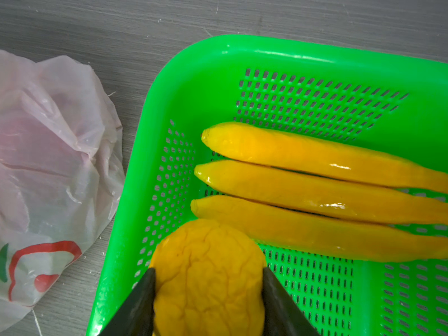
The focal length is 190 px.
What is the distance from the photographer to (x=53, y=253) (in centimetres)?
14.1

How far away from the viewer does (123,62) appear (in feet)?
0.815

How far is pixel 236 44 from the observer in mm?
146

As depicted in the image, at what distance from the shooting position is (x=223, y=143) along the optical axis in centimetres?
15.9

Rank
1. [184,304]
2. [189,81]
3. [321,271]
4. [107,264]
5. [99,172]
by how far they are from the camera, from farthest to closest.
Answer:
1. [321,271]
2. [99,172]
3. [189,81]
4. [107,264]
5. [184,304]

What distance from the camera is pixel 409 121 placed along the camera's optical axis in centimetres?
17.6

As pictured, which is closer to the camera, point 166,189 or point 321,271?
point 166,189

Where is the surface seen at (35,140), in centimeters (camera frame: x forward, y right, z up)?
(13.3, -14.6, 2.1)

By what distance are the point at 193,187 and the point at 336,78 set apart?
15.8 cm

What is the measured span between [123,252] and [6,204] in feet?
0.312

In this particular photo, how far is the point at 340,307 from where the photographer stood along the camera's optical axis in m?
0.203

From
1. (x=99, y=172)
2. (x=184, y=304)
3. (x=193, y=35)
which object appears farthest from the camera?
(x=193, y=35)

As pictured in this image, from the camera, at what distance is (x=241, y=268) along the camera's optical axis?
3.24 inches

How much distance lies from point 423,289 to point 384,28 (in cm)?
29.0

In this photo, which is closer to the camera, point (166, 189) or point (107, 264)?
point (107, 264)

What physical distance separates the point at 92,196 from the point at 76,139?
4.8 centimetres

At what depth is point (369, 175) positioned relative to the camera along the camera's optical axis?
17.9cm

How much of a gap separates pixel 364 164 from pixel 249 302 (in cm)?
16.4

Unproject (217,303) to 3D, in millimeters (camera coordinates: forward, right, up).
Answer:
(75, -3, -51)

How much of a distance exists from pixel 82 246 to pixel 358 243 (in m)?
0.251

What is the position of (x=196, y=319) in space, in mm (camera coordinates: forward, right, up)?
(73, -11, -56)

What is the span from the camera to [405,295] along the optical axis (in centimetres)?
18.1

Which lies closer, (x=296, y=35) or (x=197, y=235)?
(x=197, y=235)
